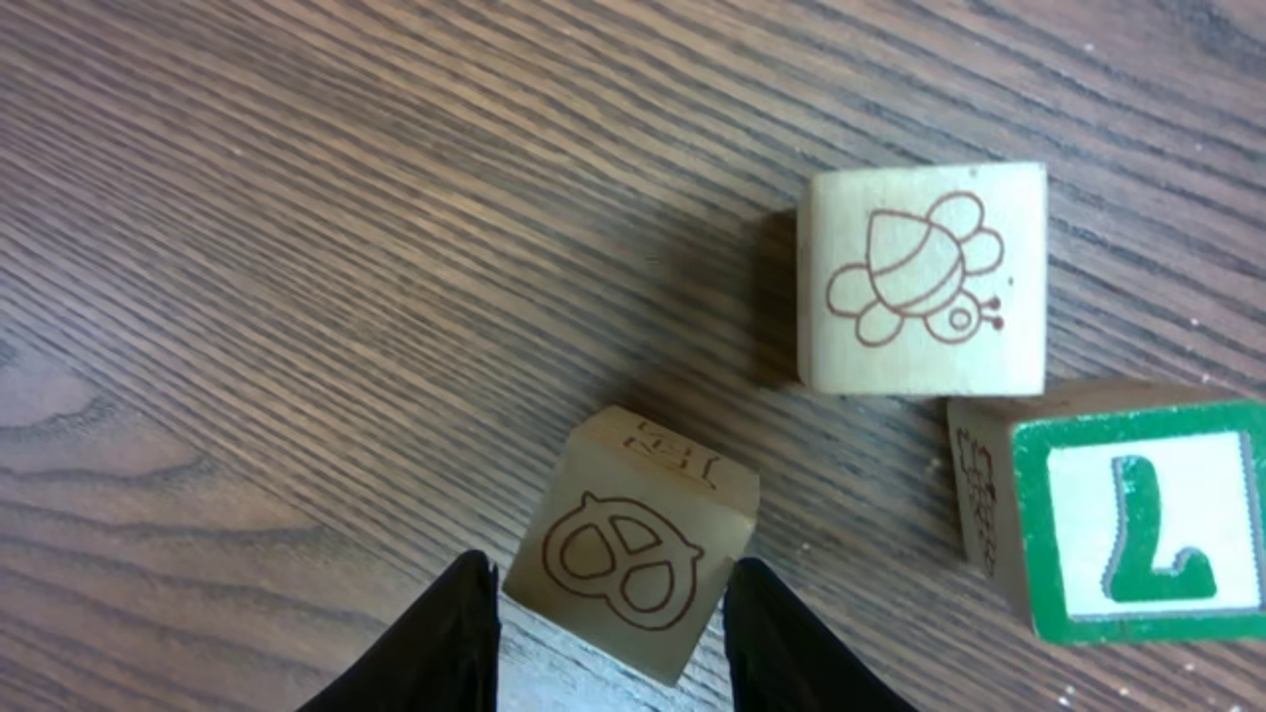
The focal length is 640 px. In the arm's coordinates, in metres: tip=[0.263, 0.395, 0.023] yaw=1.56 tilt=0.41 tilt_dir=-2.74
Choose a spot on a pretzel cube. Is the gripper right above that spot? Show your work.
Pretzel cube: at (632, 544)
Going straight down, the gripper lands at: (626, 588)
Error right in the image ≈ 0.001 m
Error up in the image ≈ 0.008 m
Image right, in the arm's axes = (cos(yaw), sin(yaw)) = (cos(1.56), sin(1.56)) = (0.011, 1.000)
Image up, in the arm's axes = (-sin(yaw), cos(yaw)) = (-1.000, 0.011)
Move = error right × image right + error up × image up = 0.001 × (0.011, 1.000) + 0.008 × (-1.000, 0.011) = (-0.008, 0.001) m
Goal = tip + move = (0.263, 0.395) + (-0.008, 0.001) = (0.255, 0.396) m
Length of the move = √((-0.008)² + 0.001²) = 0.008 m
Lined up (within 0.02 m)? 0.008 < 0.02, so yes
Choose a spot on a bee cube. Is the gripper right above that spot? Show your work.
Bee cube: at (924, 236)
Going straight down, the gripper lands at: (626, 588)
Error right in the image ≈ 0.039 m
Error up in the image ≈ 0.050 m
Image right, in the arm's axes = (cos(yaw), sin(yaw)) = (cos(1.56), sin(1.56)) = (0.011, 1.000)
Image up, in the arm's axes = (-sin(yaw), cos(yaw)) = (-1.000, 0.011)
Move = error right × image right + error up × image up = 0.039 × (0.011, 1.000) + 0.050 × (-1.000, 0.011) = (-0.050, 0.040) m
Goal = tip + move = (0.263, 0.395) + (-0.050, 0.040) = (0.213, 0.435) m
Length of the move = √((-0.050)² + 0.040²) = 0.064 m
Lined up (within 0.02 m)? 0.064 ≥ 0.02, so no
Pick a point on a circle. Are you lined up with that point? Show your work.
Circle: at (962, 321)
Going straight down, the gripper lands at: (626, 588)
Error right in the image ≈ 0.044 m
Error up in the image ≈ 0.039 m
Image right, in the arm's axes = (cos(yaw), sin(yaw)) = (cos(1.56), sin(1.56)) = (0.011, 1.000)
Image up, in the arm's axes = (-sin(yaw), cos(yaw)) = (-1.000, 0.011)
Move = error right × image right + error up × image up = 0.044 × (0.011, 1.000) + 0.039 × (-1.000, 0.011) = (-0.039, 0.044) m
Goal = tip + move = (0.263, 0.395) + (-0.039, 0.044) = (0.224, 0.439) m
Length of the move = √((-0.039)² + 0.044²) = 0.059 m
Lined up (within 0.02 m)? 0.059 ≥ 0.02, so no
